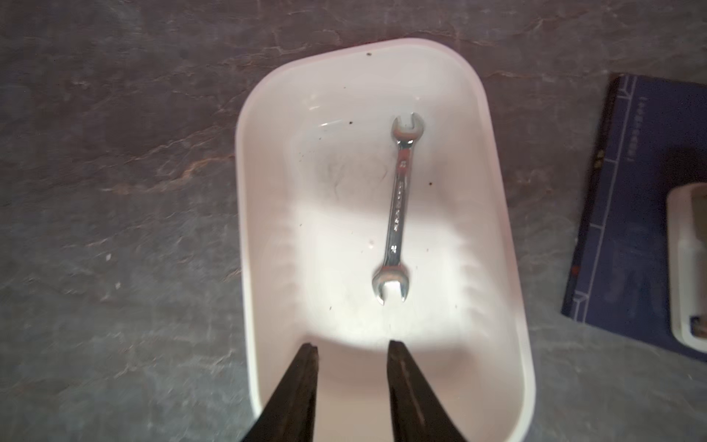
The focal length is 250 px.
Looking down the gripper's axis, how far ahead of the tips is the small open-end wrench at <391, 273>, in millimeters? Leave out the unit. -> 103
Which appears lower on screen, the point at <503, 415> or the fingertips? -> the point at <503, 415>
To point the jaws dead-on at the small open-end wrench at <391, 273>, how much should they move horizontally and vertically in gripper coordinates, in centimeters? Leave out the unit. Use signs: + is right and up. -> +3.4, -4.3
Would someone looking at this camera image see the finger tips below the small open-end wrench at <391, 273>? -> yes
